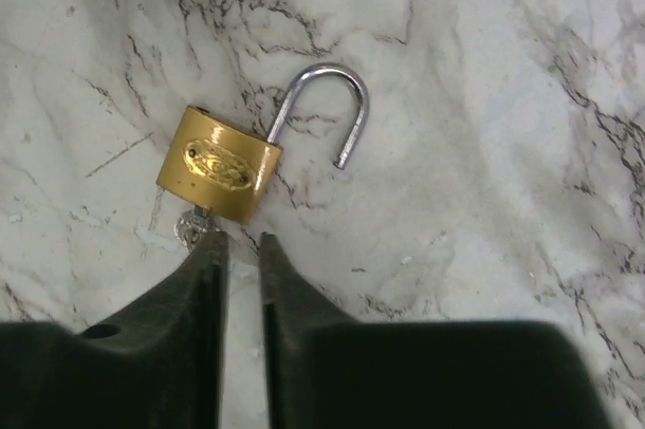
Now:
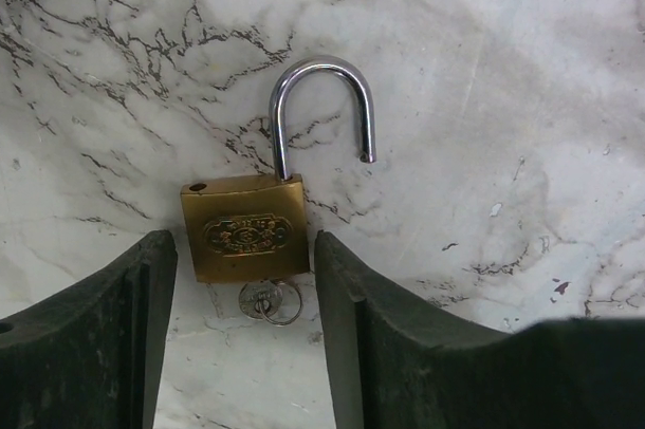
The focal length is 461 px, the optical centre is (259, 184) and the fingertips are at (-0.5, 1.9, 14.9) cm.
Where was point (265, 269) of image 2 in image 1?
[214, 203]
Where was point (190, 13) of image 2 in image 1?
out of view
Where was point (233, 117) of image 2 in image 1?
[259, 77]
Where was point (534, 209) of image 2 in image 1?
[433, 275]
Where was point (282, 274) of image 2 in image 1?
[223, 213]
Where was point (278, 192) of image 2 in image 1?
[259, 147]
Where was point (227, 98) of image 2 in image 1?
[264, 60]
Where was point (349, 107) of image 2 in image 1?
[346, 119]
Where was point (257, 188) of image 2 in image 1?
[247, 134]
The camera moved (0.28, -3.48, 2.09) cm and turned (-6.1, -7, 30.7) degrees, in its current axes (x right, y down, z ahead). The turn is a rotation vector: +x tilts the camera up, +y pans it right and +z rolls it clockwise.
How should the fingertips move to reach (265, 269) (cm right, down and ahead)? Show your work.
Same point in image 1: (214, 203)
Lens distortion: small
Without the rotation = (214, 203) rotated by (6.1, 7, -30.7) degrees = (271, 162)
Shift in y = 162 - 269 = -107 px
Pixels from centre = 162 - 184 = -22 px
Depth = (focal length * move down - pixels from centre * move ahead) / shift = (461 * (-3.48) - (-22) * 2.09) / (-107) = (-1604.28 - (-45.98)) / (-107) = -1558.3 / (-107) = 14.6 cm
Right of the camera = (x - centre x) * depth / focal length = (265 - 259) * 14.6 / 461 = 0.2 cm
Down from the camera = (y - centre y) * depth / focal length = (269 - 184) * 14.6 / 461 = 2.7 cm
Offset = (right, down, depth) - fingertips = (0.2, 2.7, 14.6) - (-0.5, 1.9, 14.9) = (0.7, 0.8, -0.3) cm
Would the fingertips close on that exact spot? yes
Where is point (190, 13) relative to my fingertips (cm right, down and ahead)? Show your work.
Same point in image 1: out of view, so can't triangulate
Depth: about 12.9 cm
Right of the camera = (x - centre x) * depth / focal length = (190 - 259) * 12.9 / 461 = -1.9 cm
Down from the camera = (y - centre y) * depth / focal length = (13 - 184) * 12.9 / 461 = -4.8 cm
Offset = (right, down, depth) - fingertips = (-1.9, -4.8, 12.9) - (-0.5, 1.9, 14.9) = (-1.4, -6.7, -2.0) cm
Would the fingertips close on that exact spot? no
